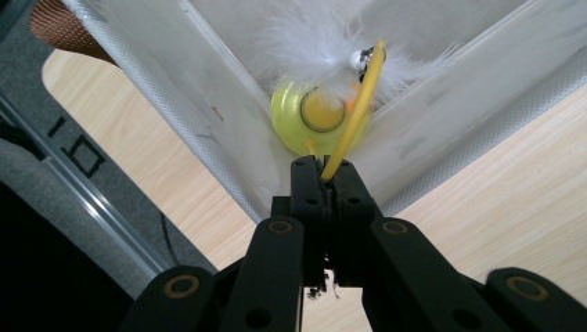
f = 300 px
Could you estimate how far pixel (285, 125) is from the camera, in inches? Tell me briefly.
Looks like 10.5 in.
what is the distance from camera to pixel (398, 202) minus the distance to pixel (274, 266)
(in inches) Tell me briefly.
by 2.1 in
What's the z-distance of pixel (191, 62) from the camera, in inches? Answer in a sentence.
I'd say 7.8 in.
